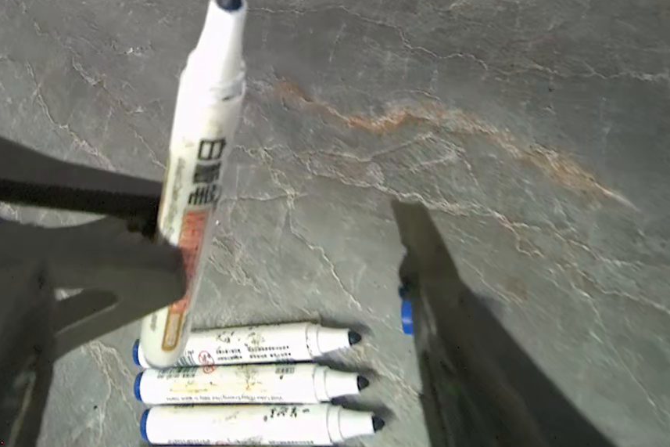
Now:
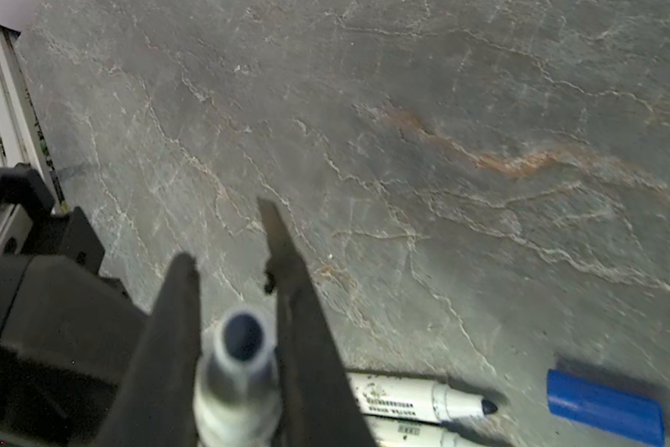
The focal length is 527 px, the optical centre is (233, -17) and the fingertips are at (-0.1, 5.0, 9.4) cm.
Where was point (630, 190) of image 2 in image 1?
[470, 136]
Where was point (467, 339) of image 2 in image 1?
[337, 281]
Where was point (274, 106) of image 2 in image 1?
[165, 85]
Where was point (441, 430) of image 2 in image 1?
[313, 365]
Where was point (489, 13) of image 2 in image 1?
out of view
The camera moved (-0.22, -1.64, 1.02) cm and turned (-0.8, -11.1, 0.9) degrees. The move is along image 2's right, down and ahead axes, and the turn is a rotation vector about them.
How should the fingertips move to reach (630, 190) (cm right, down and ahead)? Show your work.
Same point in image 1: (470, 136)
Lens distortion: small
Without the rotation = (470, 136) rotated by (0.8, 11.1, -0.9) degrees = (608, 141)
Disparity in y = 141 − 190 = -49 px
Pixels from centre = 141 − (-17) = 158 px
Depth = (focal length × move down − pixels from centre × move ahead) / disparity = (527 × (-1.64) − 158 × 1.02) / (-49) = (-864.28 − 161.16) / (-49) = -1025.44 / (-49) = 20.9 cm
Right of the camera ≈ 15.8 cm
Down from the camera ≈ 7.7 cm
Offset = (right, down, depth) − fingertips = (15.8, 7.7, 20.9) − (-0.1, 5.0, 9.4) = (15.9, 2.7, 11.5) cm
Is that point where the fingertips would close? no
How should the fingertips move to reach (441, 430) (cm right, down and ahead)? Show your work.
Same point in image 1: (313, 365)
Lens distortion: small
Without the rotation = (313, 365) rotated by (0.8, 11.1, -0.9) degrees = (427, 371)
Disparity in y = 371 − 430 = -59 px
Pixels from centre = 371 − (-17) = 388 px
Depth = (focal length × move down − pixels from centre × move ahead) / disparity = (527 × (-1.64) − 388 × 1.02) / (-59) = (-864.28 − 395.76) / (-59) = -1260.04 / (-59) = 21.4 cm
Right of the camera ≈ 8.4 cm
Down from the camera ≈ 17.0 cm
Offset = (right, down, depth) − fingertips = (8.4, 17.0, 21.4) − (-0.1, 5.0, 9.4) = (8.5, 12.0, 12.0) cm
Is that point where the fingertips would close? no
